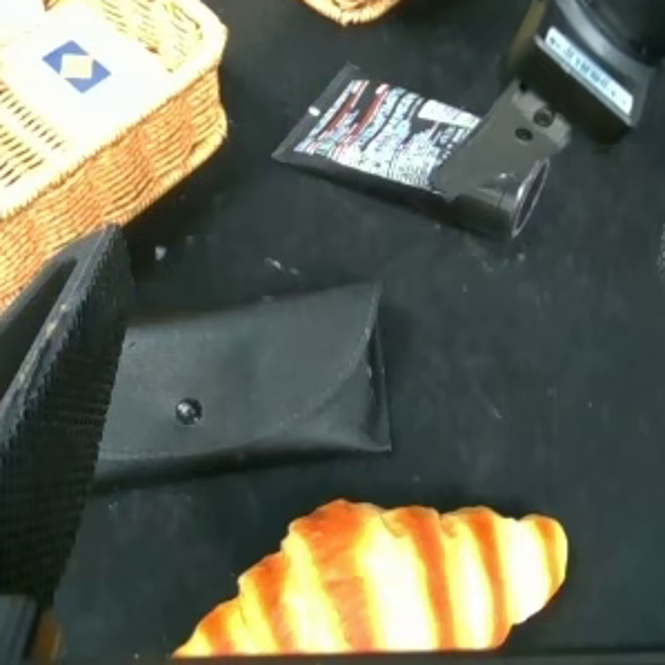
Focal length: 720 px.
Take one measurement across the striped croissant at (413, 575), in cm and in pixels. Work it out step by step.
Physical size ≈ 12.2 cm
Opposite edges: (242, 578), (564, 573)
Size in pixels = √((564 - 242)² + (578 - 573)²) = 322 px
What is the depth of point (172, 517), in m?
0.290
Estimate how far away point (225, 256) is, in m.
0.349
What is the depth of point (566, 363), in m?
0.338
